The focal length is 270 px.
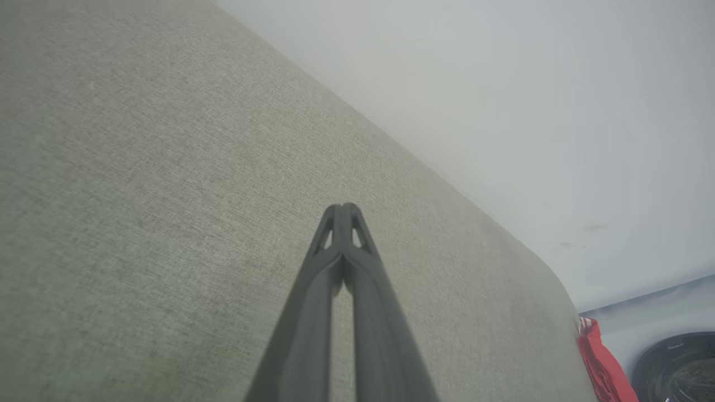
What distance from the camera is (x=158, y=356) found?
0.133 metres

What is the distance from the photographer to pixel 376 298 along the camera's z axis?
0.066m

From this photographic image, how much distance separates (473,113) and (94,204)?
0.632m

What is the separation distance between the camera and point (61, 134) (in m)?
0.155

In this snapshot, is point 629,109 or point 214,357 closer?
point 214,357

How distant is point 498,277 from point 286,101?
1.225 feet

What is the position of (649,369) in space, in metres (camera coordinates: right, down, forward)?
(1.028, 0.621, 0.875)

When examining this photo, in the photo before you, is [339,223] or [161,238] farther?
[161,238]

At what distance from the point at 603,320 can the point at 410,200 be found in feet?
3.996

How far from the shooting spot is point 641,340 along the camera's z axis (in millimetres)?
905

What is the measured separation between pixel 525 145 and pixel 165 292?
2.349 feet

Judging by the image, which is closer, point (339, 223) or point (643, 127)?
point (339, 223)

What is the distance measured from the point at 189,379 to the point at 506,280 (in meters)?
0.412

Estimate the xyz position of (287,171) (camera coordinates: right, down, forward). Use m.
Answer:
(-0.062, -0.019, 0.251)

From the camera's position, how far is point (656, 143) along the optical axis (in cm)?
58.9

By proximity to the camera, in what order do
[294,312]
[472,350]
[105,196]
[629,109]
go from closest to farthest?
[294,312] < [105,196] < [472,350] < [629,109]

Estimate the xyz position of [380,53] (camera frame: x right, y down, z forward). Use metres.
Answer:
(0.049, -0.275, 0.545)

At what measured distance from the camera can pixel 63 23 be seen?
19.8 cm

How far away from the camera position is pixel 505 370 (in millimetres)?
292

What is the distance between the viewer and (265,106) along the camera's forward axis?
0.938ft

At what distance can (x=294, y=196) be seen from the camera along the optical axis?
240 mm

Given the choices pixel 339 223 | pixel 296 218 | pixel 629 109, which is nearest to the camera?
pixel 339 223

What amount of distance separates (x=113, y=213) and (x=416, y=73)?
0.549 meters
